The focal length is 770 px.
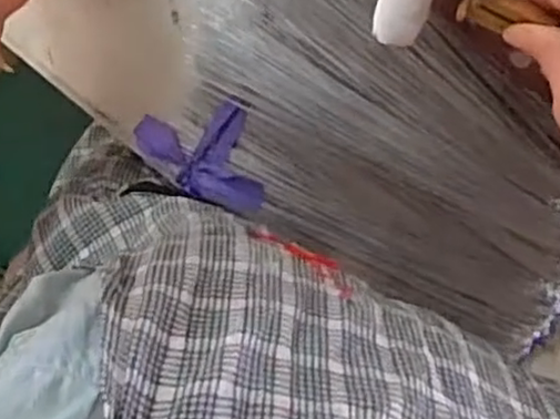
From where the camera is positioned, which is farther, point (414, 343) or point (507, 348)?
point (507, 348)

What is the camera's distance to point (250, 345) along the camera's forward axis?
0.298 m

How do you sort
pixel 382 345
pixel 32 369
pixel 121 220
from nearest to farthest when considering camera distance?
pixel 32 369 → pixel 382 345 → pixel 121 220

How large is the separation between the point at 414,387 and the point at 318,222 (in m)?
0.195

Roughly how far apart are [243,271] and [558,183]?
0.205m

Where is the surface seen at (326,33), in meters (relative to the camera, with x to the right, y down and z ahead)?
(0.028, -0.106, 0.461)

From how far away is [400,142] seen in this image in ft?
1.535

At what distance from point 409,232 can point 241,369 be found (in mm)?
225

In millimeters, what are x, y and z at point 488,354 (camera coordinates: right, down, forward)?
(96, 67, 375)

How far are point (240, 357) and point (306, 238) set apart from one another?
0.219 m

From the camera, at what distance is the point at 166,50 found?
493 millimetres

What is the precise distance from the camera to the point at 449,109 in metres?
0.455

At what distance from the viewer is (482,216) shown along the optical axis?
1.530 feet

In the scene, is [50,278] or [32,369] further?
[50,278]

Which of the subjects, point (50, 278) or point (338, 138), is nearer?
point (50, 278)

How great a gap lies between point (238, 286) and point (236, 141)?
175mm

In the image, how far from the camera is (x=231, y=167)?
1.582 feet

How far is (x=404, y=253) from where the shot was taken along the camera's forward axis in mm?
492

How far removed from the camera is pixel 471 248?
1.562 feet

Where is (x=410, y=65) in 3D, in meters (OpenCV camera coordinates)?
(0.076, -0.085, 0.455)

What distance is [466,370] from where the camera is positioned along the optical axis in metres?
0.344

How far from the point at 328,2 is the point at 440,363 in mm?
224

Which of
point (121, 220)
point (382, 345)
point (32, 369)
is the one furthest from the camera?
point (121, 220)
